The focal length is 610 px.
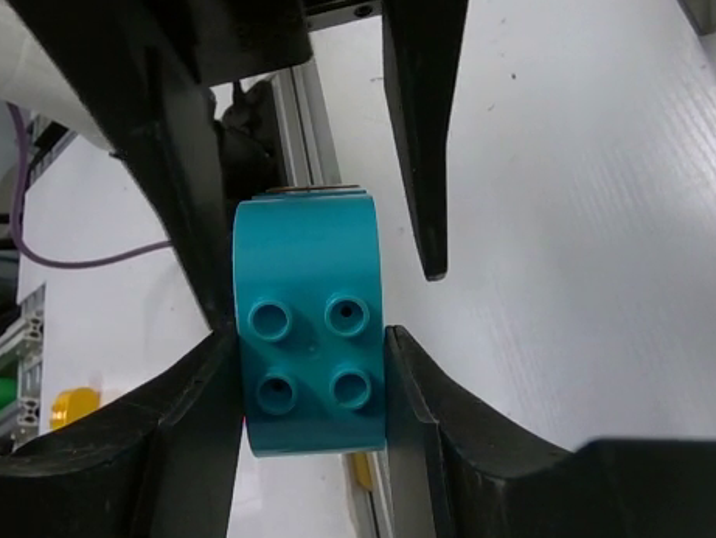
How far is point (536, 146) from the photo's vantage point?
15.79 inches

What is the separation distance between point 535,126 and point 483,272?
0.102 m

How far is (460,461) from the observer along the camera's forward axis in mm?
69

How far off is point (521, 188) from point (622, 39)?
109 millimetres

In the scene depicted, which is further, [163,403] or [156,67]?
[156,67]

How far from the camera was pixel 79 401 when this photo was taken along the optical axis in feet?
2.225

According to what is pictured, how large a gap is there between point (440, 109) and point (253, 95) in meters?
0.498

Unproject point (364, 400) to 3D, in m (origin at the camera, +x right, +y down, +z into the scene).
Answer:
(0.001, 0.028, 0.129)

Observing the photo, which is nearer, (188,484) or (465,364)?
(188,484)

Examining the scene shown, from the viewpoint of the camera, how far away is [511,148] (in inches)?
16.24

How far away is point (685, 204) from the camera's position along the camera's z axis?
0.333 metres

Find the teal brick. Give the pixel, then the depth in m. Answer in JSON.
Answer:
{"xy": [306, 331], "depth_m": 0.130}

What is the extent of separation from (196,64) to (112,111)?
3.9cm

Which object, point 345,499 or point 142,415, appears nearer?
point 142,415

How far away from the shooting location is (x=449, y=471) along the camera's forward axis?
0.063 m

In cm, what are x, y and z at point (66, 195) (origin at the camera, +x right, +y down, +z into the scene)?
(-43.9, -11.1, 89.9)

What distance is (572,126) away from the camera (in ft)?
1.270

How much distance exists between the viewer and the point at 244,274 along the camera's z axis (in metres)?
0.130
